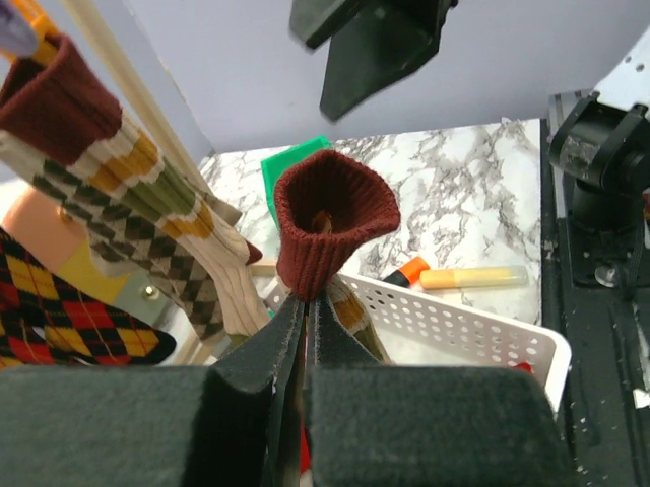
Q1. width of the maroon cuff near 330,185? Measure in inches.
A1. 1.5in

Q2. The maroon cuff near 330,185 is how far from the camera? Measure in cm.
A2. 13.3cm

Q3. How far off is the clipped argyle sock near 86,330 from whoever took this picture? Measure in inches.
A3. 16.4in

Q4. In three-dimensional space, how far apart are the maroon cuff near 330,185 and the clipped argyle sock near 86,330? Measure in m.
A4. 0.398m

